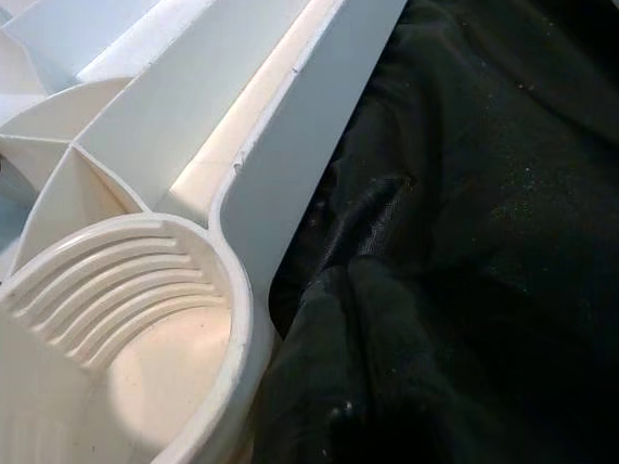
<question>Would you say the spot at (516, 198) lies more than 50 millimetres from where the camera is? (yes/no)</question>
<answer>yes</answer>
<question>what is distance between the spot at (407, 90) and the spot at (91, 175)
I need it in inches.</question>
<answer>~4.2 inches</answer>
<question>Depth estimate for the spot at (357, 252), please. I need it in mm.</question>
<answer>~114 millimetres</answer>
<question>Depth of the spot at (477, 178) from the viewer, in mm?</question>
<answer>~123 millimetres</answer>
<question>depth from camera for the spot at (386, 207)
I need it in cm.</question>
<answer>~12.2 centimetres</answer>
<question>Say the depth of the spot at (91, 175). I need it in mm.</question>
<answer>~122 millimetres</answer>
